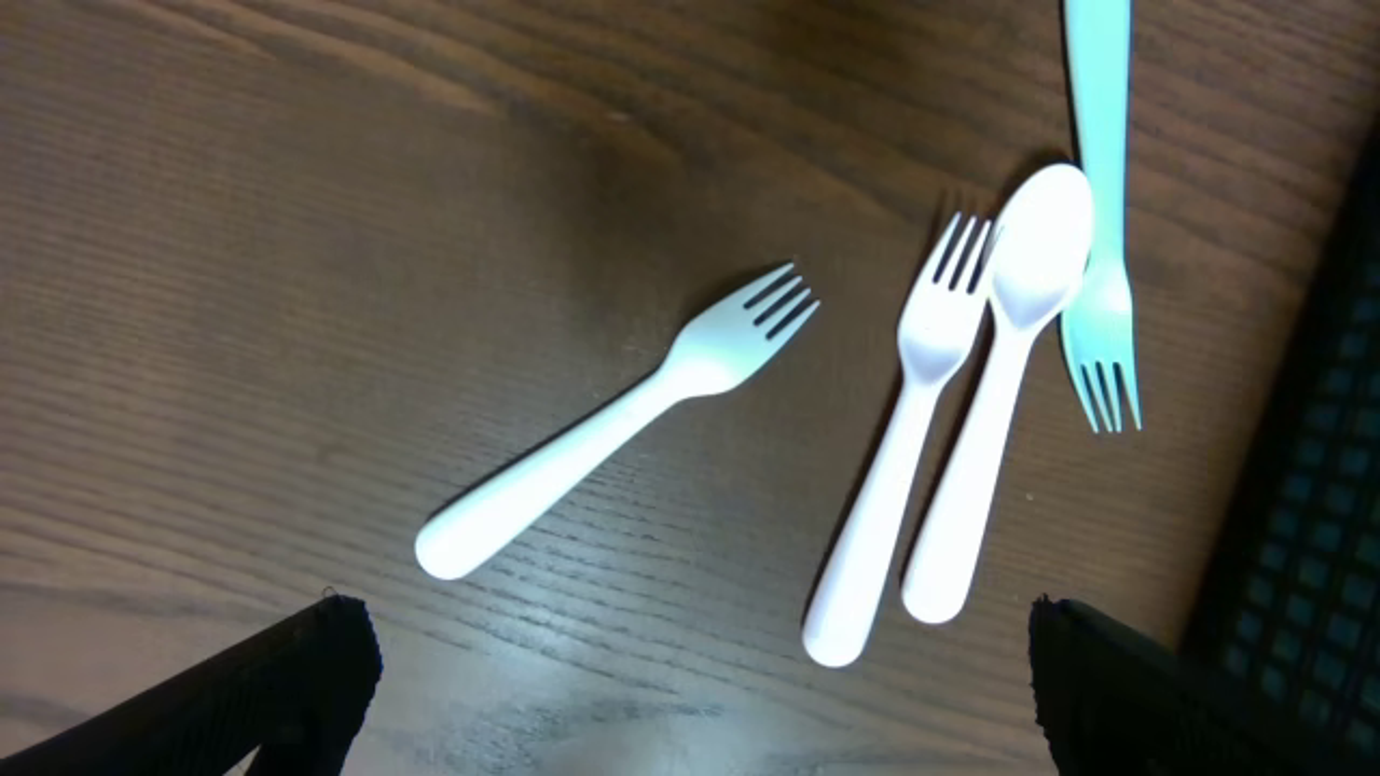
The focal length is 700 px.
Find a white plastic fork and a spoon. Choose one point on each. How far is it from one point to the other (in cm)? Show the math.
White plastic fork: at (736, 335), depth ≈ 22.9 cm
Spoon: at (1042, 229), depth ≈ 23.1 cm
Difference across the image ≈ 10.8 cm
Depth difference = 23.1 - 22.9 = 0.2 cm
Distance = √(difference across the image² + depth difference²) = √(10.8² + 0.2²) = 10.8 cm
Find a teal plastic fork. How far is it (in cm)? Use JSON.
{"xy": [1094, 324], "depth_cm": 23.9}
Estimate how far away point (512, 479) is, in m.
0.236
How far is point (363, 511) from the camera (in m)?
0.236
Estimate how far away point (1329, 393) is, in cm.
23.2
